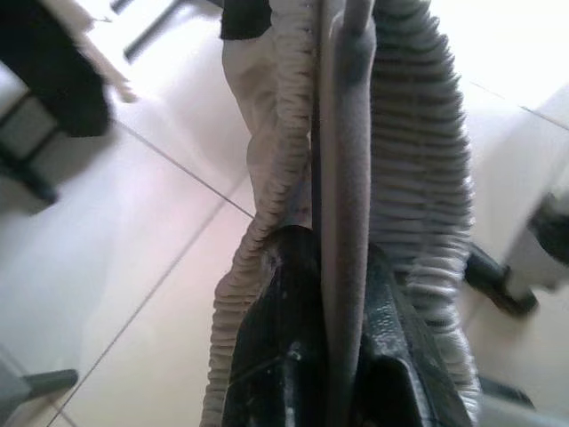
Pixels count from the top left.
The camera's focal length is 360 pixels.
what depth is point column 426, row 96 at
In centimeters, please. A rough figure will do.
10 cm.
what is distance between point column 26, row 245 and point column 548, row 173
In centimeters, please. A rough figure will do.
Just about 118 cm.
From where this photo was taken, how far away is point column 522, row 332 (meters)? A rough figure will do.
Maybe 0.65 m.
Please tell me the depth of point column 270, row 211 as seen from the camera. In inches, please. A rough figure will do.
That's 4 in.
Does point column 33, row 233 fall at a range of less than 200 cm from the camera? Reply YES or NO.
YES
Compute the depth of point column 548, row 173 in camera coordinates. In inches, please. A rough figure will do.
Estimated at 28 in.
